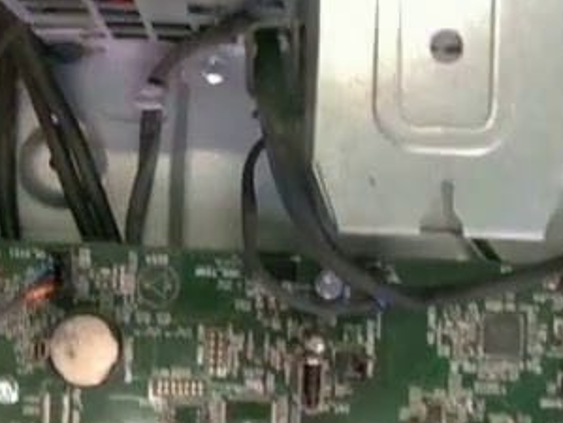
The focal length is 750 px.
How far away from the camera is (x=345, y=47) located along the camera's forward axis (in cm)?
14.1

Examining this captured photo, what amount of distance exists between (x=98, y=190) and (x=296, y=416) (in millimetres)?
90

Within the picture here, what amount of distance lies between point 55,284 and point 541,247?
5.82 inches

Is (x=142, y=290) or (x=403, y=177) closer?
(x=403, y=177)

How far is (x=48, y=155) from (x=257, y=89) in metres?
0.100

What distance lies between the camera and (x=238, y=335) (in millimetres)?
222

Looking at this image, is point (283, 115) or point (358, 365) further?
point (358, 365)

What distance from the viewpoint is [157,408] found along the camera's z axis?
22.0 cm

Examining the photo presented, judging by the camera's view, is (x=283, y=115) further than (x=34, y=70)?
No

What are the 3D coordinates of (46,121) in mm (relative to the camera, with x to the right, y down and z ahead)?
(-72, -28, 223)

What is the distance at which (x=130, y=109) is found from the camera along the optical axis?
0.768 feet

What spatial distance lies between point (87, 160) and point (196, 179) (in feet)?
0.113

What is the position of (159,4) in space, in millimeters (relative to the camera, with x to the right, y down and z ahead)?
(-30, -52, 182)

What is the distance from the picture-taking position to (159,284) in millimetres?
220

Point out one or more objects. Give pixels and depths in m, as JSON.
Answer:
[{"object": "metal drive cage", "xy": [441, 66], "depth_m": 0.142}, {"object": "coin battery", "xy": [85, 344], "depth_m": 0.212}]

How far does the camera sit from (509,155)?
144 millimetres

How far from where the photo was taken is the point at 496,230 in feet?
0.473

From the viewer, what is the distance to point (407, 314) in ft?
0.742
